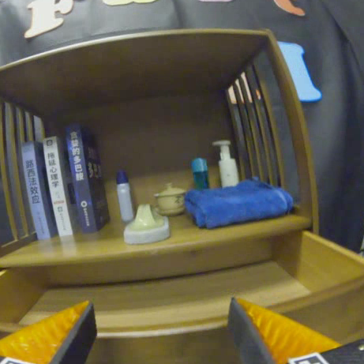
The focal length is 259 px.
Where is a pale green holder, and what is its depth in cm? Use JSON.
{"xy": [147, 226], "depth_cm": 39.6}
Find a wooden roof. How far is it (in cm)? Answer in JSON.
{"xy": [126, 63], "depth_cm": 41.7}
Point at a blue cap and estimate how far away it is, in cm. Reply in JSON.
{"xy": [122, 178], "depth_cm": 62.1}
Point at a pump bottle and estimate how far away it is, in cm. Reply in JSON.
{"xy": [226, 162], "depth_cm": 61.4}
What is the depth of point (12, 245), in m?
0.43
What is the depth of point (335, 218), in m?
0.81
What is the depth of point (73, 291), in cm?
48.3
